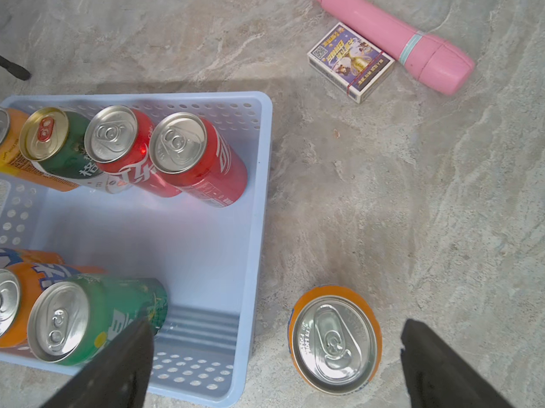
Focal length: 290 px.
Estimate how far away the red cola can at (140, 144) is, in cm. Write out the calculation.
Actual span ~ 5.9 cm
Opposite edges: (123, 180), (152, 122)
Span in the image = sqrt((152 - 123)**2 + (180 - 122)**2) = 65 px
Depth = focal length * actual span / span in the image = 290 * 5.9 / 65 = 26.3 cm
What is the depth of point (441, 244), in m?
0.297
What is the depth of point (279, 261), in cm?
32.1
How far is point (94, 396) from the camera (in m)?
0.064
